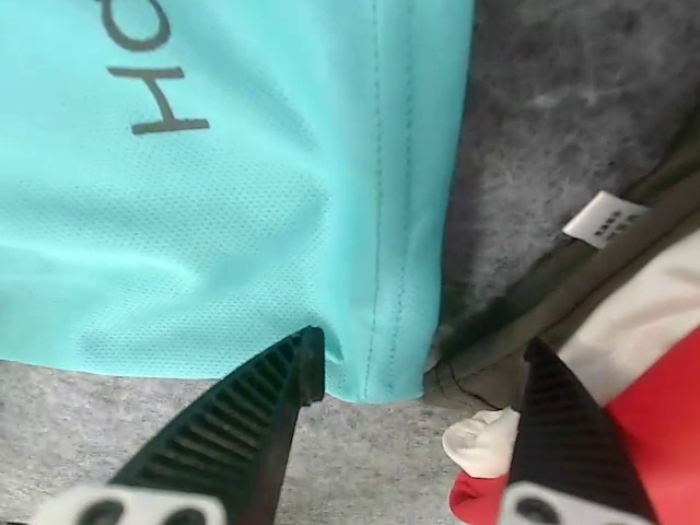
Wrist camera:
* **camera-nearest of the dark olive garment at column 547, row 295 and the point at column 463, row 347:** the dark olive garment at column 547, row 295
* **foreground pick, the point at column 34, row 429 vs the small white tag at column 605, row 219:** the small white tag at column 605, row 219
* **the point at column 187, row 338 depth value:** 147 mm
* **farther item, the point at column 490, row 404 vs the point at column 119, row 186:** the point at column 490, row 404
